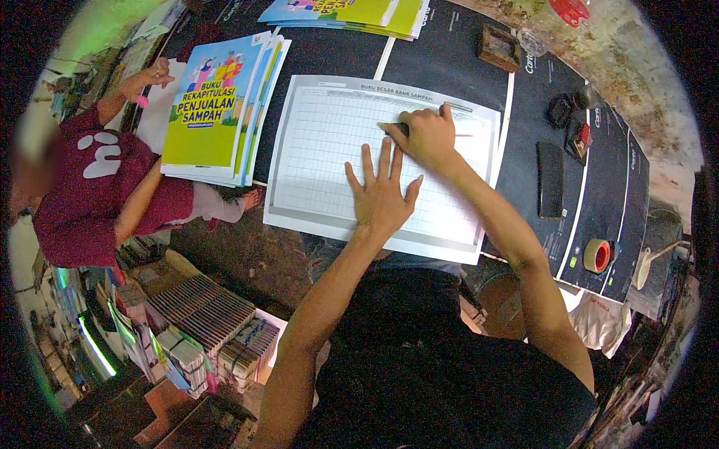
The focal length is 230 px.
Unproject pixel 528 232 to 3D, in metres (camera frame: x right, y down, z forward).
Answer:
(0.288, 0.015, 0.312)

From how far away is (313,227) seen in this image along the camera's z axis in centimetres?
43.7

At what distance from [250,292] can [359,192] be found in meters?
1.292

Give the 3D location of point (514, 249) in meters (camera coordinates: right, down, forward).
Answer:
(0.263, 0.044, 0.323)

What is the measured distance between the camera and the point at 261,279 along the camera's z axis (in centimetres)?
136.2

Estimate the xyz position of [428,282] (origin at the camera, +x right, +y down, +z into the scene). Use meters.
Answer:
(0.154, 0.132, 0.487)

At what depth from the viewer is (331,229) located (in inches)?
17.24

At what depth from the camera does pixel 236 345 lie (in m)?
0.931

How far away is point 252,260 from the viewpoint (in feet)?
4.462

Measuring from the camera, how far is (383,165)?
40.1cm

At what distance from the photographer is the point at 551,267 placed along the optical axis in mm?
409

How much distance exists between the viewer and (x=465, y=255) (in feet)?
1.372

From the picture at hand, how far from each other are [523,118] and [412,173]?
0.986 ft

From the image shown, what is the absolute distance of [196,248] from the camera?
129.0 cm
